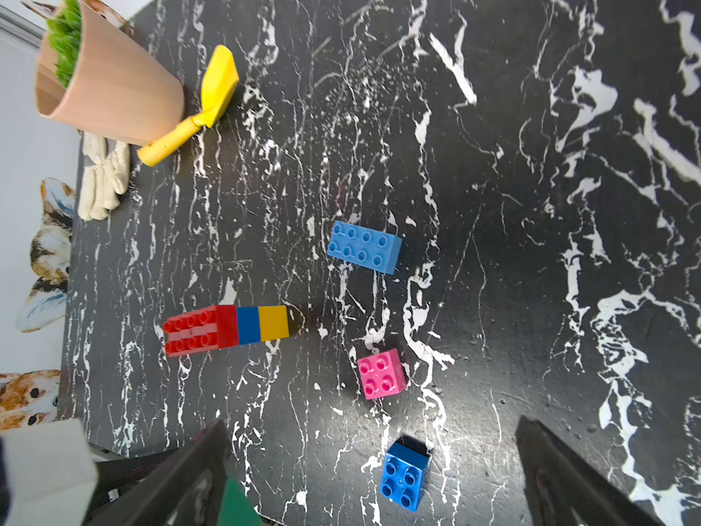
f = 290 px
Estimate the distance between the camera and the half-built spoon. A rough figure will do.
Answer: 0.24 metres.
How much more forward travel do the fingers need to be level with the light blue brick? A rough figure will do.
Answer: 0.18 metres.
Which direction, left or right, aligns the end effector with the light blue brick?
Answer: Left.
